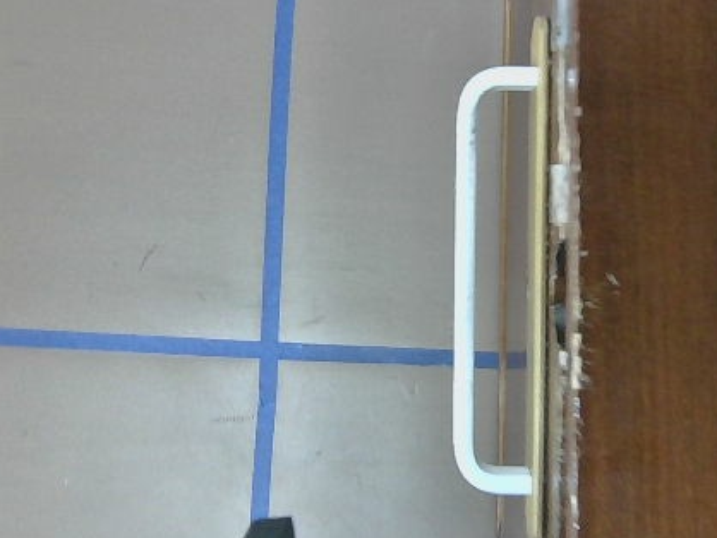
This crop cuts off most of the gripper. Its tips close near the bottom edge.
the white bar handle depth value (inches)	12
